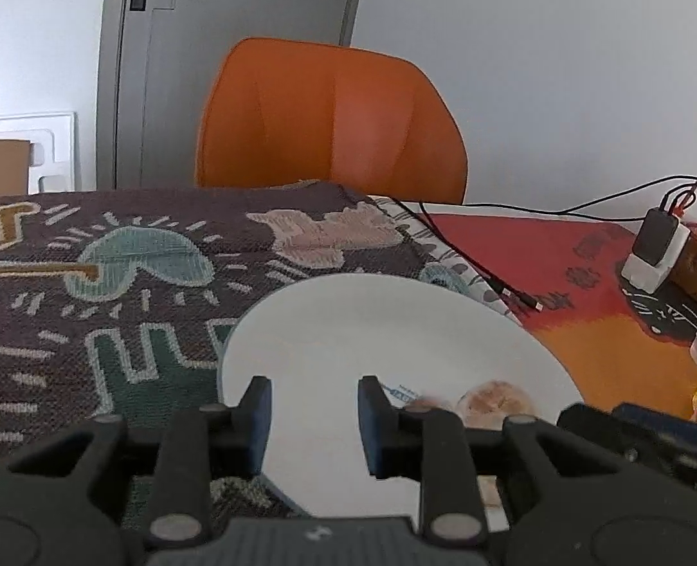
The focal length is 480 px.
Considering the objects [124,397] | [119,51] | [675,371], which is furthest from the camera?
[119,51]

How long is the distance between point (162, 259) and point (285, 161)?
0.426 m

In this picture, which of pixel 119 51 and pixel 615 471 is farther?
pixel 119 51

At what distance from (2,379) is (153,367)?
0.092 meters

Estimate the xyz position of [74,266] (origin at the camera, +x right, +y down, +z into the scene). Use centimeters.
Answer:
(-20.5, -1.2, 31.9)

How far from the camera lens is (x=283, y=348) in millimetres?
264

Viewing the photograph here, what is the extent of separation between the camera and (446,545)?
58 mm

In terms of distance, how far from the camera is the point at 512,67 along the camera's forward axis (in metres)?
0.987

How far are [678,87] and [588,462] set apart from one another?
854mm

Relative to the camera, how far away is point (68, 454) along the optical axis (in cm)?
7.8

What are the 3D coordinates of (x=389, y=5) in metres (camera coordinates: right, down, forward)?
(0.147, -0.906, 1.377)

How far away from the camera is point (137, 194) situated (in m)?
0.441

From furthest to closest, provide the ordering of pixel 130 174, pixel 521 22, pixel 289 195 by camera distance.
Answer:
pixel 130 174
pixel 521 22
pixel 289 195

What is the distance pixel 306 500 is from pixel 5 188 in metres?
1.588

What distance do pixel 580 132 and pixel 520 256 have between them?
20.06 inches

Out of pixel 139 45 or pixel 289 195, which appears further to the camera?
pixel 139 45

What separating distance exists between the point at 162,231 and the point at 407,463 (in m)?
0.328

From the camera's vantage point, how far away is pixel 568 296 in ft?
1.541

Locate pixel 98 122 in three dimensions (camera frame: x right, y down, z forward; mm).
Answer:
(-836, -541, 1386)

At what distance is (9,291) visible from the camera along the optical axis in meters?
0.276

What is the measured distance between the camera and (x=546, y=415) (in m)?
0.262

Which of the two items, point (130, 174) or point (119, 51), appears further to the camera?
point (130, 174)

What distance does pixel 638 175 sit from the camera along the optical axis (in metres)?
0.749
